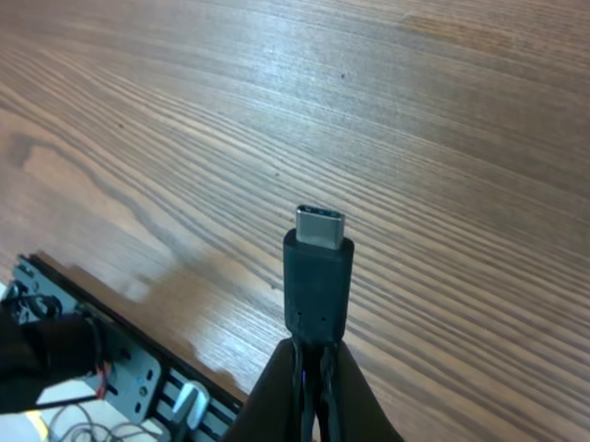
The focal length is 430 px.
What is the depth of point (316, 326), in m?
0.087
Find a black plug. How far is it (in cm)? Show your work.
Pixel: (319, 249)
Edge pixels: (318, 209), (318, 344)
Size in the image = 344 − 209 = 135 px
Real size ≈ 2.8 cm
Depth = focal length × real size / size in the image = 430 × 2.8 / 135 = 8.9 cm
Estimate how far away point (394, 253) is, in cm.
33.7
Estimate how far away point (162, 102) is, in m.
0.441
